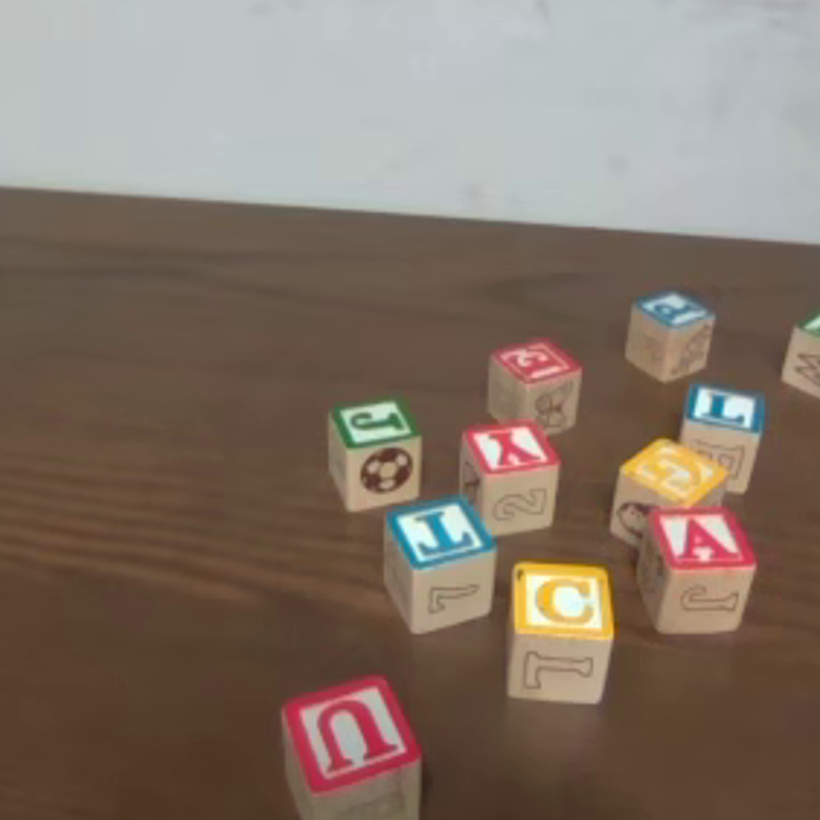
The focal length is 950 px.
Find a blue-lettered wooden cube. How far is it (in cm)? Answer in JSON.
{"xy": [673, 321], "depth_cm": 44.4}
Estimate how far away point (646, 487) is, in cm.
34.0
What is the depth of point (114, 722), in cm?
28.4
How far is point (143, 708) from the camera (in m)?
0.289
